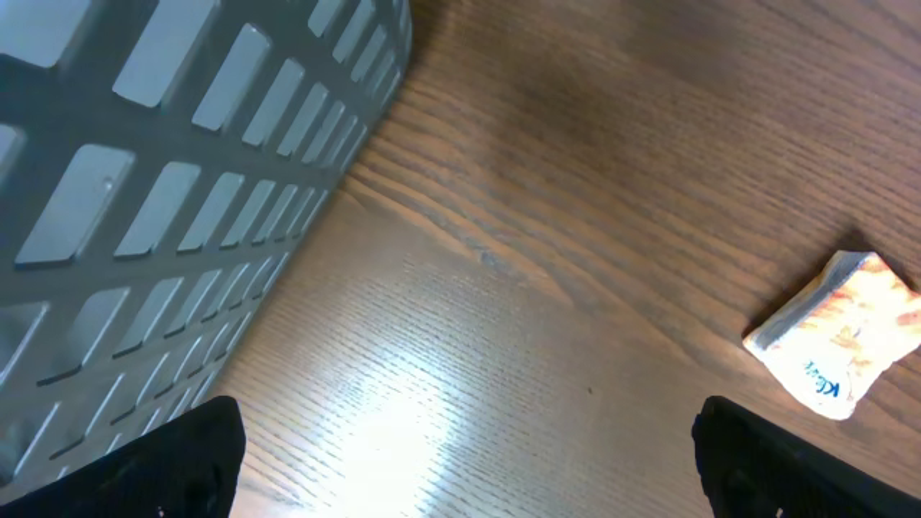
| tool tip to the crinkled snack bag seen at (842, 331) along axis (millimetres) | 121 |
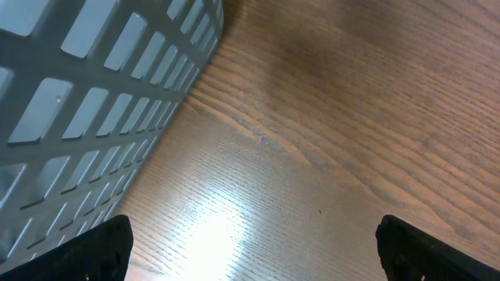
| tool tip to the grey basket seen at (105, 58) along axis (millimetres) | 38 |
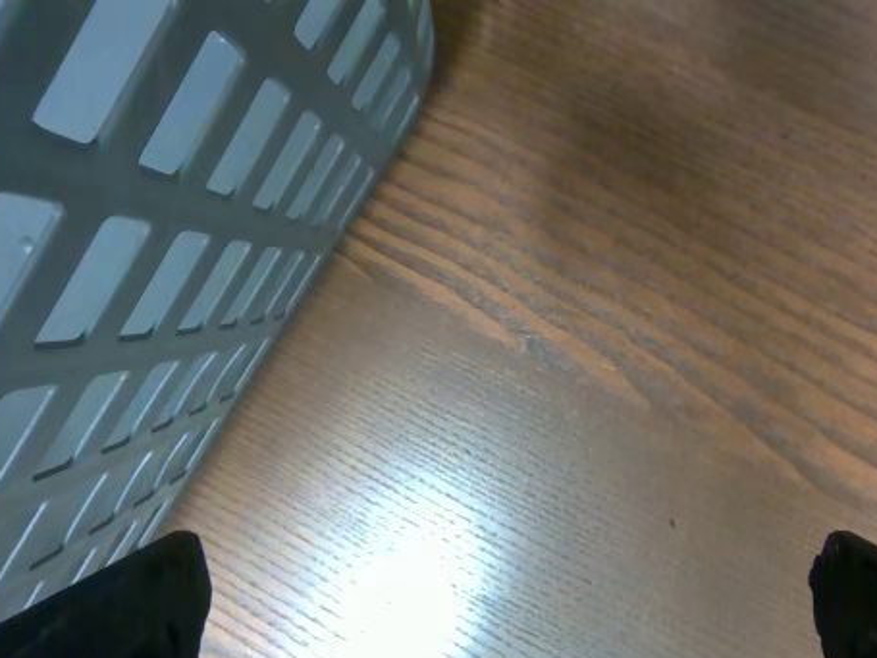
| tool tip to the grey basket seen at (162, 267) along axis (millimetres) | 57 |
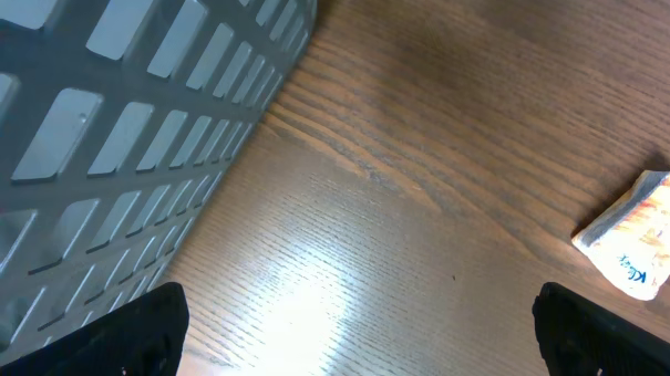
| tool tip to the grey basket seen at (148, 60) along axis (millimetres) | 38 |
